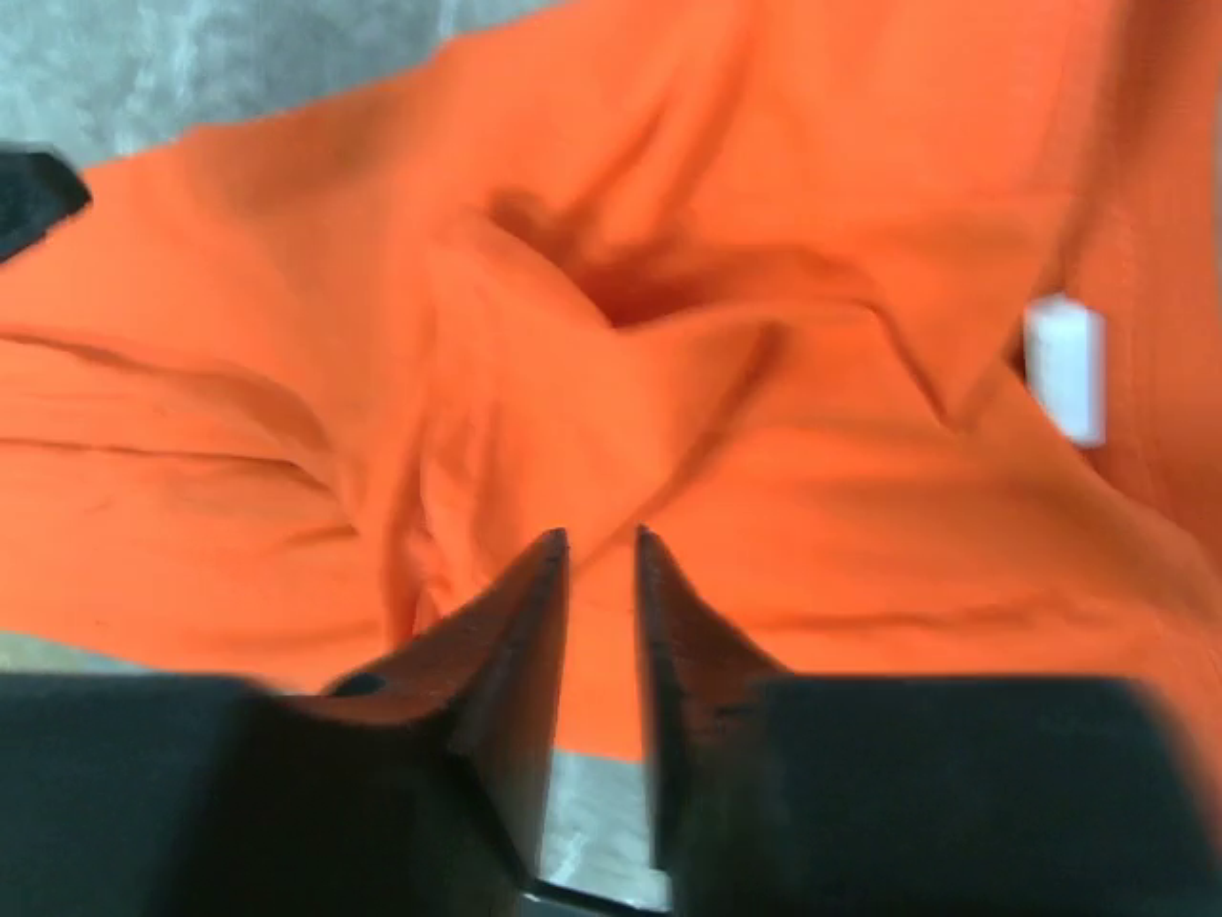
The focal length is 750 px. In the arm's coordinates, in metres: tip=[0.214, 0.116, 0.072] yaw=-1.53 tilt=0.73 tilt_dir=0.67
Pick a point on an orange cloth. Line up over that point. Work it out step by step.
Orange cloth: at (690, 268)
Where the gripper would land: (703, 472)
Error right in the picture ≈ -0.003 m
Error up in the picture ≈ 0.051 m
Picture right, in the arm's axes = (cos(yaw), sin(yaw)) = (cos(-1.53), sin(-1.53)) = (0.041, -0.999)
Picture up, in the arm's axes = (-sin(yaw), cos(yaw)) = (0.999, 0.041)
Move = error right × picture right + error up × picture up = -0.003 × (0.041, -0.999) + 0.051 × (0.999, 0.041) = (0.051, 0.005) m
Target = tip + move = (0.214, 0.116) + (0.051, 0.005) = (0.265, 0.121) m
Length of the move = √(0.051² + 0.005²) = 0.051 m
Lined up to begin with (within 0.02 m)? 0.051 ≥ 0.02, so no
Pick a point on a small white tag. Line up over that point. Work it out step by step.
Small white tag: at (1062, 333)
Where the gripper would land: (703, 472)
Error right in the picture ≈ 0.075 m
Error up in the picture ≈ 0.042 m
Picture right, in the arm's axes = (cos(yaw), sin(yaw)) = (cos(-1.53), sin(-1.53)) = (0.041, -0.999)
Picture up, in the arm's axes = (-sin(yaw), cos(yaw)) = (0.999, 0.041)
Move = error right × picture right + error up × picture up = 0.075 × (0.041, -0.999) + 0.042 × (0.999, 0.041) = (0.045, -0.073) m
Target = tip + move = (0.214, 0.116) + (0.045, -0.073) = (0.259, 0.043) m
Length of the move = √(0.045² + (-0.073)²) = 0.086 m
Lined up to begin with (within 0.02 m)? 0.086 ≥ 0.02, so no
